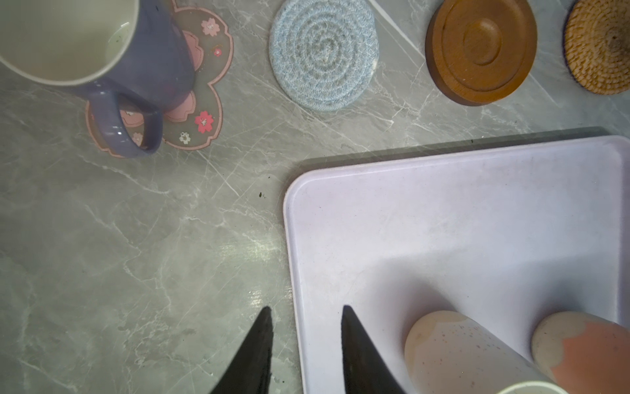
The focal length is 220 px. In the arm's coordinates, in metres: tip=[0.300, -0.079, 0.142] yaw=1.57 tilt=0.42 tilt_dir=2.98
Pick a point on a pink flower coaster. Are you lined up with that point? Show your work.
Pink flower coaster: pixel (204, 119)
Where the gripper would land: (296, 241)
Error right in the image ≈ -0.084 m
Error up in the image ≈ 0.111 m
Image right, in the arm's axes = (cos(yaw), sin(yaw)) = (cos(1.57), sin(1.57)) = (0.001, 1.000)
Image up, in the arm's axes = (-sin(yaw), cos(yaw)) = (-1.000, 0.001)
Move = error right × image right + error up × image up = -0.084 × (0.001, 1.000) + 0.111 × (-1.000, 0.001) = (-0.111, -0.084) m
Goal = tip + move = (0.300, -0.079) + (-0.111, -0.084) = (0.189, -0.163) m
Distance to move = √((-0.111)² + (-0.084)²) = 0.139 m
Lined up (within 0.02 m)? 0.139 ≥ 0.02, so no
